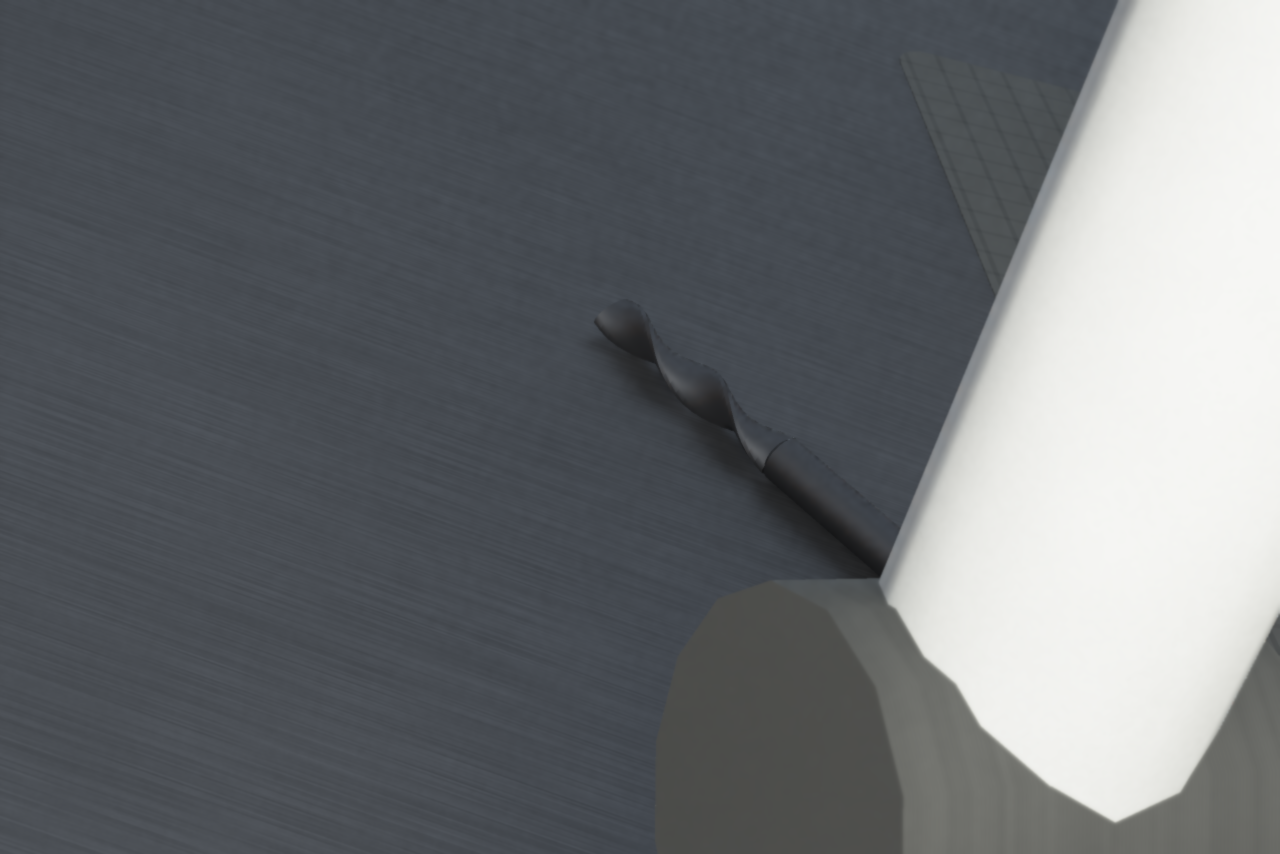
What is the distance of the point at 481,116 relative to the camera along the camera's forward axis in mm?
653

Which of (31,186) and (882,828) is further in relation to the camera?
(31,186)

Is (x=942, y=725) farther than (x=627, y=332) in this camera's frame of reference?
No

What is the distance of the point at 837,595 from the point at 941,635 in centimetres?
1.5

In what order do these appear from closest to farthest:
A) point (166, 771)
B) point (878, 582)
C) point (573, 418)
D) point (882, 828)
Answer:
point (882, 828)
point (878, 582)
point (166, 771)
point (573, 418)

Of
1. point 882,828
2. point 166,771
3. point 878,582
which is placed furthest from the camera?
point 166,771

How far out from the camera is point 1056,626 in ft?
0.798

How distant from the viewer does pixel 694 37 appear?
741mm

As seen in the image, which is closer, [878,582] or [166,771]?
[878,582]

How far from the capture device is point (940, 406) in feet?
1.975

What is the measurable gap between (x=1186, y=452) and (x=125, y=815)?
23.0 cm

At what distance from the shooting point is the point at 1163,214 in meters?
0.224

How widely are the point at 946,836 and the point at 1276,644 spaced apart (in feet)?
1.101

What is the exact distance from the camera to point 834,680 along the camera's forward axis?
0.832ft

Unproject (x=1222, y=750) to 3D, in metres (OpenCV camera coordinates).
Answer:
(0.064, 0.036, 0.264)

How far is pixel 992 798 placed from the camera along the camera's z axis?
24.8cm

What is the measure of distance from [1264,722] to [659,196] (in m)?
0.396

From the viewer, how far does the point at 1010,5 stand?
33.48 inches

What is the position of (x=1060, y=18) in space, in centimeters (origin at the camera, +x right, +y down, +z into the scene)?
(15.0, -14.6, 85.5)

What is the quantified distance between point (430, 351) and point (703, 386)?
0.064m

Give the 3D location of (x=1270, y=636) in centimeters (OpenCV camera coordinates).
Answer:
(14.7, 4.9, 56.1)

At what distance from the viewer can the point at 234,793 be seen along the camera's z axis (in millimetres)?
416
